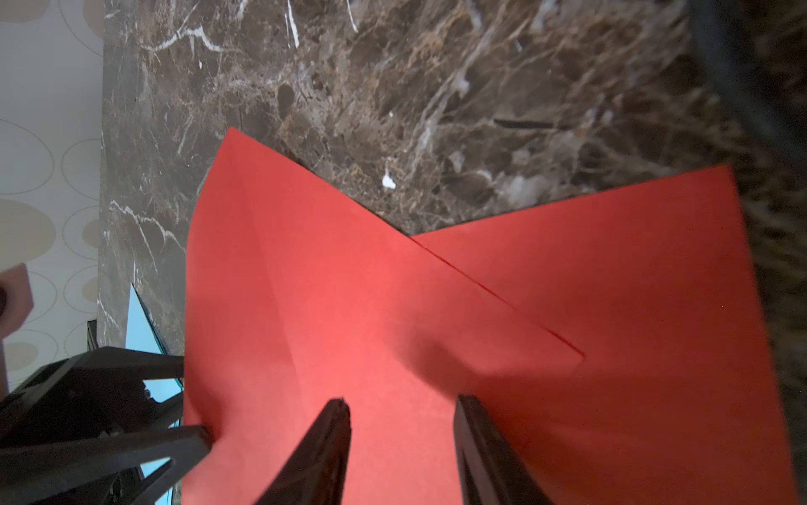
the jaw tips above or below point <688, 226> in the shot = Below.
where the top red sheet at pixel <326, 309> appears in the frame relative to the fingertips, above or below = Above.
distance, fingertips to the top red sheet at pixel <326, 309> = 0.059 m.
